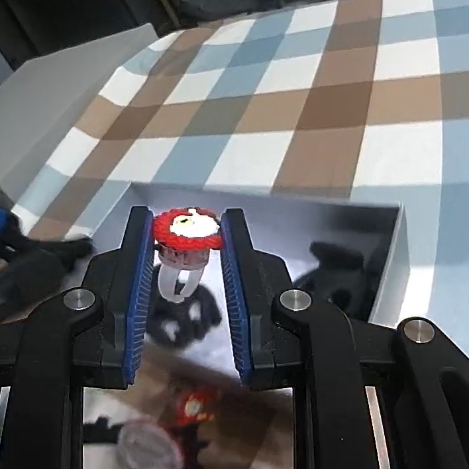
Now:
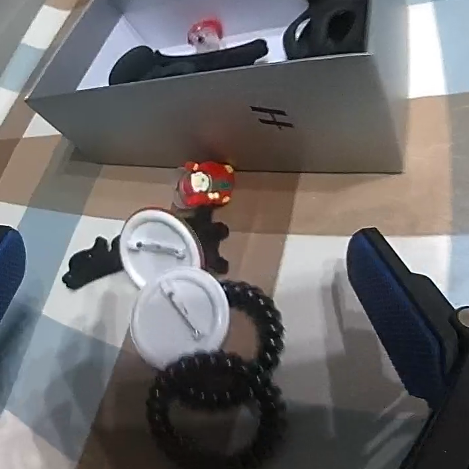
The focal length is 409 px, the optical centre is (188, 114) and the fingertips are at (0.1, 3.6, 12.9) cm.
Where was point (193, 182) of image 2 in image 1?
[187, 408]
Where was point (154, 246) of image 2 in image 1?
[147, 447]
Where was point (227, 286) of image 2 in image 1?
out of view
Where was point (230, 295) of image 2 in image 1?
out of view
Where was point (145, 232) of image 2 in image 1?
[141, 437]
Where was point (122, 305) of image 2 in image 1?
out of view
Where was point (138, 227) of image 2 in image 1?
[136, 432]
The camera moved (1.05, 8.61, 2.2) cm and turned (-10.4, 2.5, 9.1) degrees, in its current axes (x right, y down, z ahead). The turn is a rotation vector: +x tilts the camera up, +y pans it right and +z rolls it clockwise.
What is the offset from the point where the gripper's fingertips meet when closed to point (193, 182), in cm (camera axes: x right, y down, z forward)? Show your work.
Match in image 1: (187, 408)
Lens distortion: too large to triangulate
Estimated depth ≈ 17.0 cm
Right of the camera = (x - centre x) * depth / focal length = (193 - 188) * 17.0 / 409 = 0.2 cm
Down from the camera = (y - centre y) * depth / focal length = (182 - 114) * 17.0 / 409 = 2.8 cm
From the fingertips = (right, down, depth) - fingertips = (0.2, 2.8, 17.0) - (0.1, 3.6, 12.9) = (0.1, -0.8, 4.1) cm
Would closing now pinch that exact spot? no
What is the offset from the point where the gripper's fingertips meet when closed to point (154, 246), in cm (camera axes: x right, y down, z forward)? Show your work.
Match in image 1: (147, 447)
Lens distortion: too large to triangulate
Estimated depth ≈ 16.5 cm
Right of the camera ≈ -1.4 cm
Down from the camera ≈ 5.5 cm
From the fingertips = (right, down, depth) - fingertips = (-1.4, 5.5, 16.5) - (0.1, 3.6, 12.9) = (-1.5, 1.9, 3.6) cm
Would closing now pinch that exact spot? no
